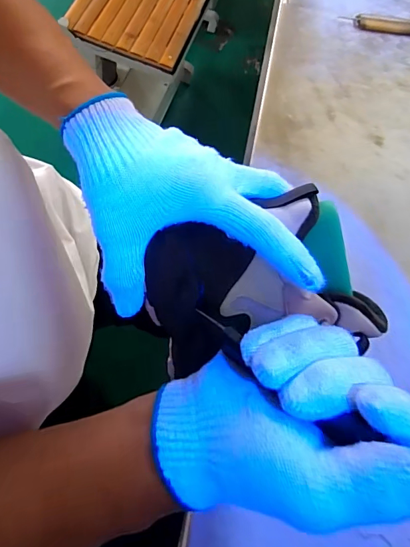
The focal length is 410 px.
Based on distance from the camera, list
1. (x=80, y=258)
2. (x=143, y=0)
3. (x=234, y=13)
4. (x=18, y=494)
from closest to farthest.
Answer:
(x=18, y=494)
(x=80, y=258)
(x=143, y=0)
(x=234, y=13)

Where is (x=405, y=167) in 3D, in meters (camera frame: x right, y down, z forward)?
(0.253, -0.144, 0.547)

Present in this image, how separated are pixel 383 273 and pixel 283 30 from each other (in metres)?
0.362

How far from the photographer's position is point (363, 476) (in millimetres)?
228

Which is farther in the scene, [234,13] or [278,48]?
[234,13]

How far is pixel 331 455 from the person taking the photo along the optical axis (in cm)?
24.4

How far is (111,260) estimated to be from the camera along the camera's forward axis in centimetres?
27.5

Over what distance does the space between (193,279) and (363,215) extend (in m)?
0.303

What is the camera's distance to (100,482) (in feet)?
0.983

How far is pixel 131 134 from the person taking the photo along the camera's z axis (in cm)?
26.1

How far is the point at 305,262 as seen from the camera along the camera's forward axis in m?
0.275

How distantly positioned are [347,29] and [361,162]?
0.756ft

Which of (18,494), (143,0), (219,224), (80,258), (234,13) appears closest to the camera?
(219,224)

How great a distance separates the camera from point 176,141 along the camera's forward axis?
0.891 feet

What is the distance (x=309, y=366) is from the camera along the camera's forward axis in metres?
0.255

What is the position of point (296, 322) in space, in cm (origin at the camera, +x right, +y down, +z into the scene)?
(5.4, 2.3, 28.1)

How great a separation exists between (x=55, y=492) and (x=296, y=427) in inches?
6.43

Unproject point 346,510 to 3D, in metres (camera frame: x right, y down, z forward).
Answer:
(0.061, 0.100, 0.236)

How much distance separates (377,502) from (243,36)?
157.9 centimetres

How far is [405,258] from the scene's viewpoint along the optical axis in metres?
0.518

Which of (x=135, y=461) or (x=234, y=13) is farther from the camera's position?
(x=234, y=13)

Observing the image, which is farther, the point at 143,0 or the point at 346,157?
the point at 143,0

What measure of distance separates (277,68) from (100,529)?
20.82 inches
